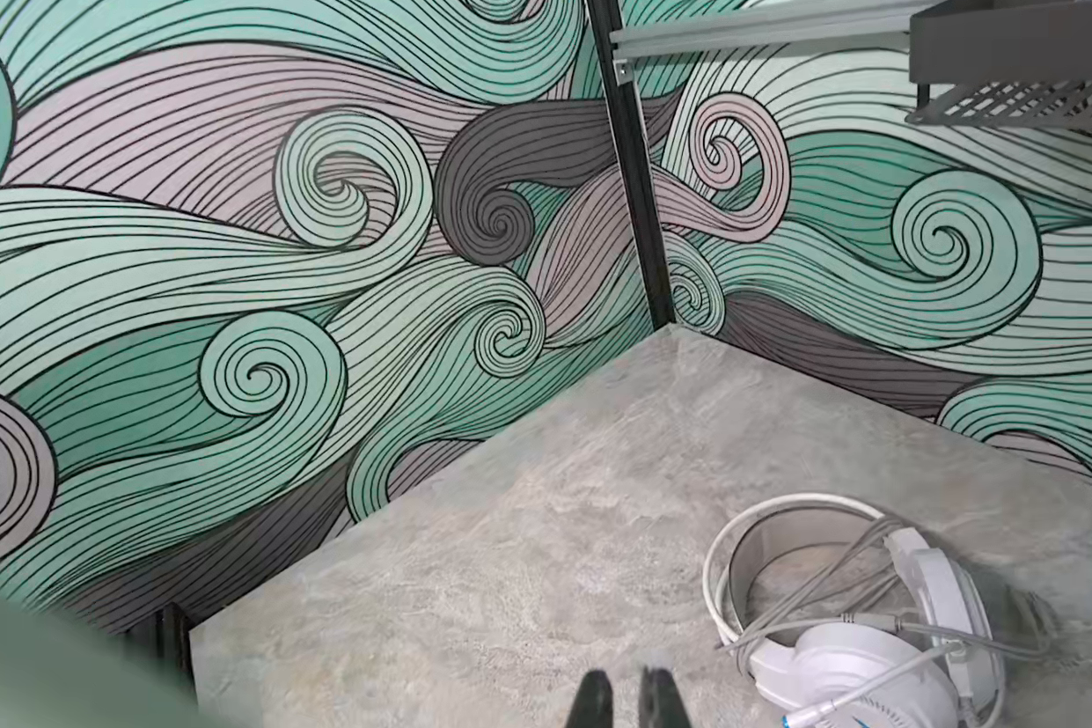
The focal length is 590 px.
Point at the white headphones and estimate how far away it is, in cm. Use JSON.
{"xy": [883, 693], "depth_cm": 35.1}
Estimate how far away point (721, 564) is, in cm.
55.4
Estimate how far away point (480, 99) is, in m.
0.735
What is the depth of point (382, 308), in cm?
73.1
